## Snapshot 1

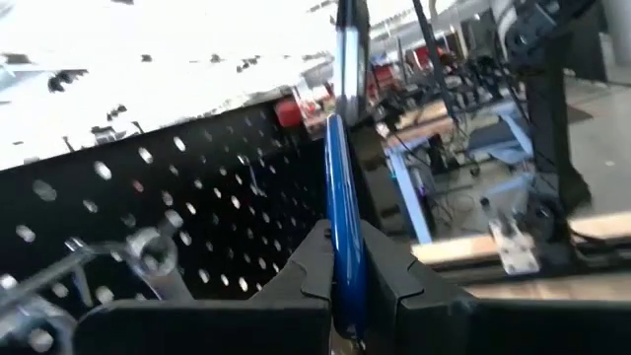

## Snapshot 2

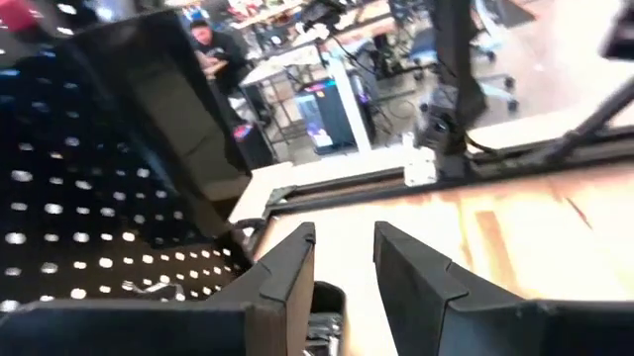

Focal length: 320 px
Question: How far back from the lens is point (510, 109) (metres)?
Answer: 2.230 m

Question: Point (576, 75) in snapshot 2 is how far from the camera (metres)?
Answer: 2.286 m

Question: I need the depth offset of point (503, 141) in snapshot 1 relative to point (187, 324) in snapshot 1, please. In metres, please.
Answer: 2.090 m

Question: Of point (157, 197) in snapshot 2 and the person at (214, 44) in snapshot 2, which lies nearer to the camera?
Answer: point (157, 197) in snapshot 2

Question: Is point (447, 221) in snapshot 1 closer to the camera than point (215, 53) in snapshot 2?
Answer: yep

